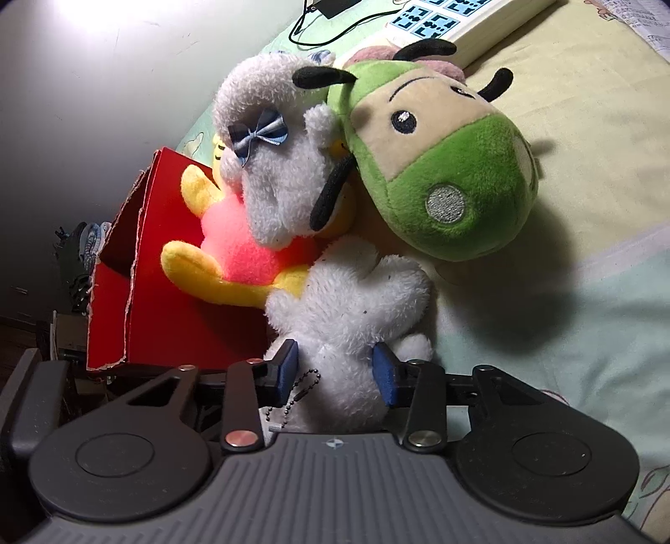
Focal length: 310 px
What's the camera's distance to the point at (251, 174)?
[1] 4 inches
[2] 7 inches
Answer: 2
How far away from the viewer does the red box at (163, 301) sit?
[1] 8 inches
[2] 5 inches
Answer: 1
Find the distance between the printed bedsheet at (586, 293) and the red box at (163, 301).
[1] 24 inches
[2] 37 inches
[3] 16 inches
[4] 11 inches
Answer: 4
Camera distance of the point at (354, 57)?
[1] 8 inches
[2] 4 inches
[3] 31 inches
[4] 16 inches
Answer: 1
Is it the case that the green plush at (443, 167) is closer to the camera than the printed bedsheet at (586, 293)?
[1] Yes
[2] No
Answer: 1
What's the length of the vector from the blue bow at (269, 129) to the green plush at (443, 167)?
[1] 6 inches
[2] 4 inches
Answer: 2
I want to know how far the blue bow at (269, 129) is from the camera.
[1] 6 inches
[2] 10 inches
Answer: 1
